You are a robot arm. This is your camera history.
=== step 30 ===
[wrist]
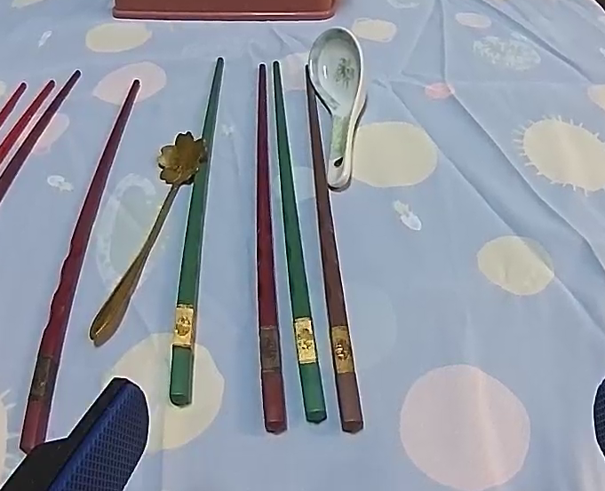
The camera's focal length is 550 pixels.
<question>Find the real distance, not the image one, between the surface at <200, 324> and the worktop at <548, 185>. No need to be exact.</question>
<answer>18 centimeters</answer>
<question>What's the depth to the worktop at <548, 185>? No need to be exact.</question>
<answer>26 centimeters</answer>
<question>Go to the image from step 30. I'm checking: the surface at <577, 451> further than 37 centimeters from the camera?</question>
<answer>no</answer>
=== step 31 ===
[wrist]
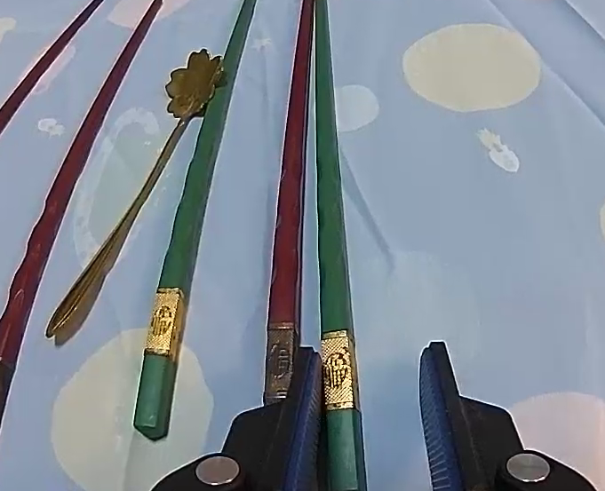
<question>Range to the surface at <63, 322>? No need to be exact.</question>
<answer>15 centimeters</answer>
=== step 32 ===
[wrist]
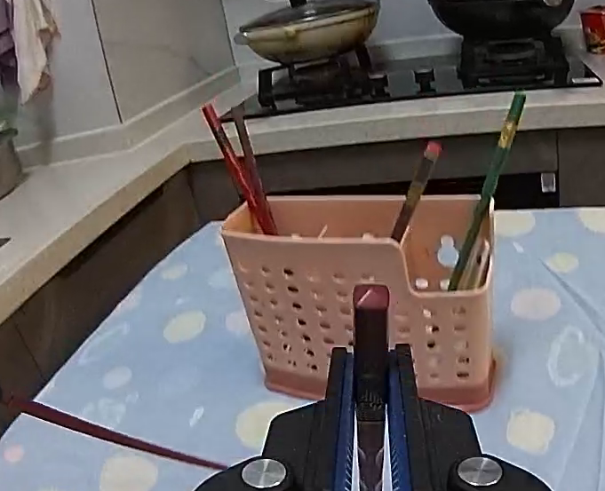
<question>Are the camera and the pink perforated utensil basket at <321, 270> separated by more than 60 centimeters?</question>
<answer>no</answer>
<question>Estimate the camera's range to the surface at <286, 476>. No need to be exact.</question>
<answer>8 centimeters</answer>
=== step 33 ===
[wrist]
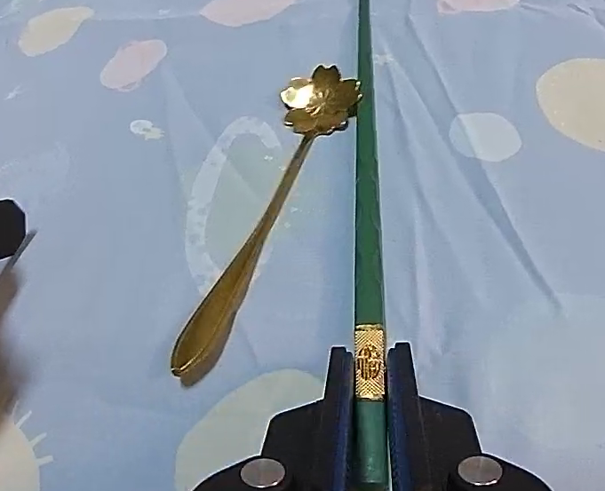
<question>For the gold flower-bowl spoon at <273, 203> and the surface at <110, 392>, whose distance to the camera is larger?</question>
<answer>the gold flower-bowl spoon at <273, 203></answer>
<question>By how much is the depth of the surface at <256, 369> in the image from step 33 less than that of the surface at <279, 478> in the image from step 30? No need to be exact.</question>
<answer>3 centimeters</answer>
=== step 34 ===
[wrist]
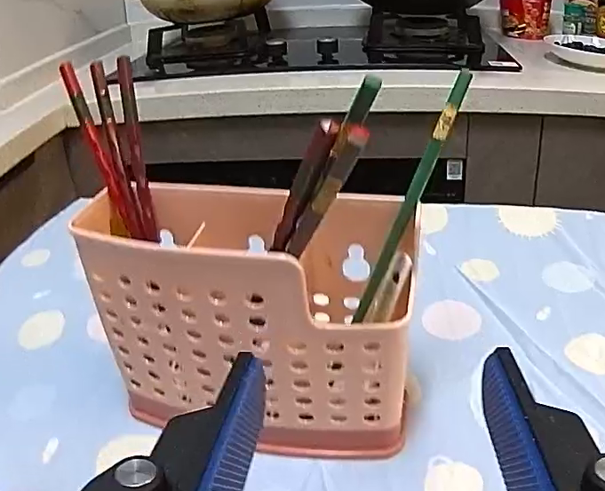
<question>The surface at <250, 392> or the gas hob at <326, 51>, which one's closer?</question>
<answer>the surface at <250, 392></answer>
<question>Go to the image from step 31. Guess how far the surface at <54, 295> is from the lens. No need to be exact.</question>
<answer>16 centimeters</answer>
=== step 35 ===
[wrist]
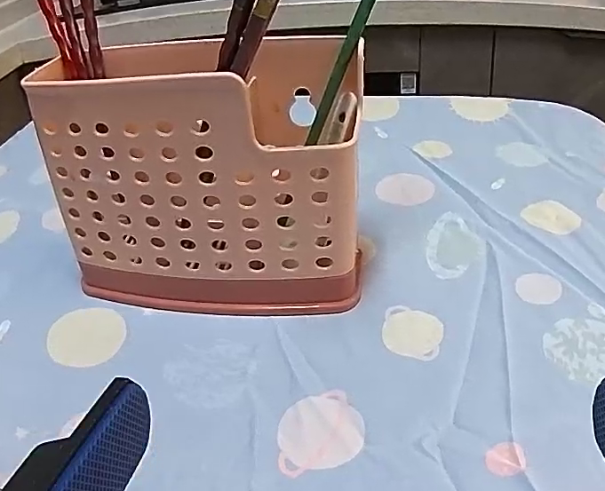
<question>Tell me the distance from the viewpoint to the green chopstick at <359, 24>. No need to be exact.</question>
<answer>28 centimeters</answer>
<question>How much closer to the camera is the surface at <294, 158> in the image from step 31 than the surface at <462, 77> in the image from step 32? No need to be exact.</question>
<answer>85 centimeters</answer>
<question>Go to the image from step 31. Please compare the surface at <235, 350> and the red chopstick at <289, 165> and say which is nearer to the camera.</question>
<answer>the surface at <235, 350></answer>
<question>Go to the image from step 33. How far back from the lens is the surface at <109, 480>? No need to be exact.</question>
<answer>12 centimeters</answer>
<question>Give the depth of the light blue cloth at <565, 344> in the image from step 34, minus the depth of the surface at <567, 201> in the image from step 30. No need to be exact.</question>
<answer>12 centimeters</answer>
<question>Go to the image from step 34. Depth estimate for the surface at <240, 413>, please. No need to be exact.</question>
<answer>10 centimeters</answer>
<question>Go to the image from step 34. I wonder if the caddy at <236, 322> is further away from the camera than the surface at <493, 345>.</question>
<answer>no</answer>
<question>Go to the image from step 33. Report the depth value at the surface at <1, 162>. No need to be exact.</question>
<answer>21 centimeters</answer>
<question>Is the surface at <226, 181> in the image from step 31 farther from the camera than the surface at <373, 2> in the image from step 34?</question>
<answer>no</answer>
